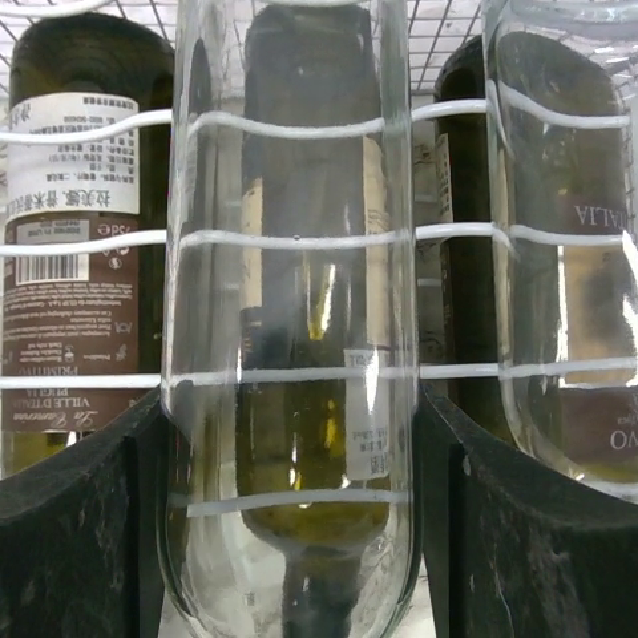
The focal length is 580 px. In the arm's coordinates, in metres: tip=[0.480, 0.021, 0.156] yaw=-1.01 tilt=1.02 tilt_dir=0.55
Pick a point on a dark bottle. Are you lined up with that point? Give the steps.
Dark bottle: pixel (313, 180)
Where the gripper would land, going straight down: (301, 395)
Error right in the picture ≈ 0.003 m
Error up in the picture ≈ 0.050 m
Picture right, in the arm's axes = (cos(yaw), sin(yaw)) = (cos(-1.01), sin(-1.01)) = (0.532, -0.847)
Picture up, in the arm's axes = (-sin(yaw), cos(yaw)) = (0.847, 0.532)
Move = error right × picture right + error up × picture up = 0.003 × (0.532, -0.847) + 0.050 × (0.847, 0.532) = (0.044, 0.024) m
New position = tip + move = (0.480, 0.021) + (0.044, 0.024) = (0.524, 0.045) m
Distance to move = √(0.044² + 0.024²) = 0.050 m
Lined up (within 0.02 m)? 0.050 ≥ 0.02, so no
